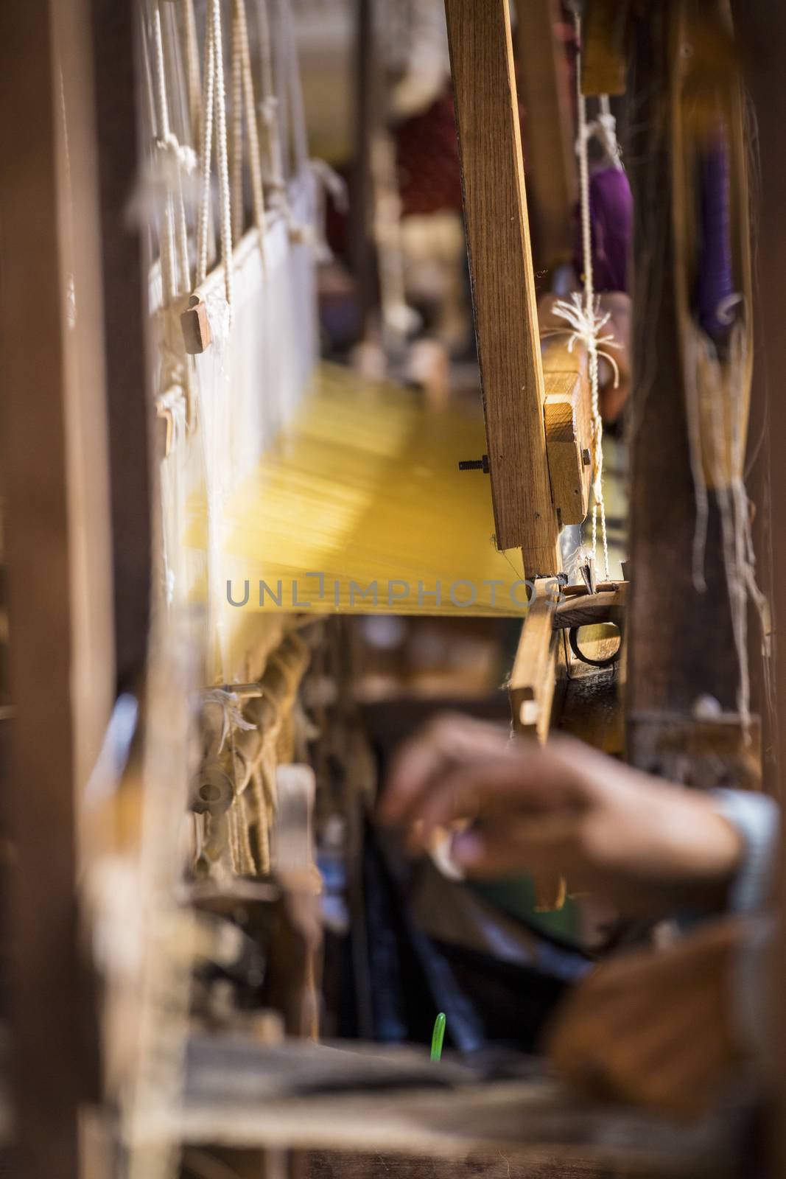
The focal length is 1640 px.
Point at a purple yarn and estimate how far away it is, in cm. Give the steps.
Position in the image: (714, 243)
Edge pixels: (714, 340), (719, 135)
Size in the image = sqrt((719 - 714)**2 + (340 - 135)**2) = 205 px
Actual size ~ 13.0 cm
Depth = focal length * actual size / size in the image = 1640 * 13.0 / 205 = 104.0 cm
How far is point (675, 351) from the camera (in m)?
1.03
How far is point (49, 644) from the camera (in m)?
0.81
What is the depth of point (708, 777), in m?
0.95
